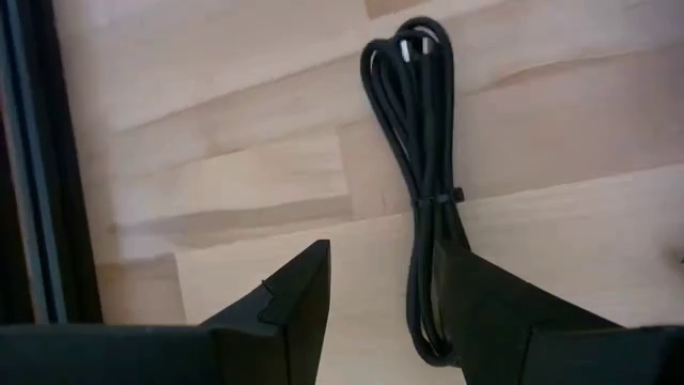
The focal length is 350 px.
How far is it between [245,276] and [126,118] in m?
0.125

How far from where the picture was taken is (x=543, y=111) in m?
0.163

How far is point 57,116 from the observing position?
0.220 m

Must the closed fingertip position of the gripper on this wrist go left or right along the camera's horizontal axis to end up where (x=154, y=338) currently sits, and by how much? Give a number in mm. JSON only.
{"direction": "left", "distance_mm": 29}

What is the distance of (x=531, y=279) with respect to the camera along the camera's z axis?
0.551 ft

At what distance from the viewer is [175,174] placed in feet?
0.687

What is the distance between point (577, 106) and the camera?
0.158m

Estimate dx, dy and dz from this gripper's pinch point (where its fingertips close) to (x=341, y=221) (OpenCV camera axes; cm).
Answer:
(-1.2, -0.5, 7.8)

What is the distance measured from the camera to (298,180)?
0.193 meters

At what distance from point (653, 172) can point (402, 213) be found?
11.4 cm

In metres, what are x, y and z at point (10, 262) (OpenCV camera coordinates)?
(-0.214, 0.043, 0.219)

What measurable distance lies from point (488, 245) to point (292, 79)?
0.446 feet

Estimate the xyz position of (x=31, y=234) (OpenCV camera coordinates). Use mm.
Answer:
(-197, 24, 215)

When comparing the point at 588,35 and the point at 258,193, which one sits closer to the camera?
the point at 588,35

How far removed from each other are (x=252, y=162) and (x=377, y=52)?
9.1cm

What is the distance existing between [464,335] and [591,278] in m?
0.123

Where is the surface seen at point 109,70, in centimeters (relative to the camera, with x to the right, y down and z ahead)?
(-15.0, -8.0, 21.8)

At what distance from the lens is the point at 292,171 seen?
193 mm

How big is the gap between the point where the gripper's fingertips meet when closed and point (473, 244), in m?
0.084

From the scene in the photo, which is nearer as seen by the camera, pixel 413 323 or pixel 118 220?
pixel 413 323

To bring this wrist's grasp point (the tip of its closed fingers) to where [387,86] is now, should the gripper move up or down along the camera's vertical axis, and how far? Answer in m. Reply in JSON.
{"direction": "up", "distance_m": 0.069}

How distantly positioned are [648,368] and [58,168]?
284 millimetres

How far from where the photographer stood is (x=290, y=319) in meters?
0.061

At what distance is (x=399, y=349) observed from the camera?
183mm
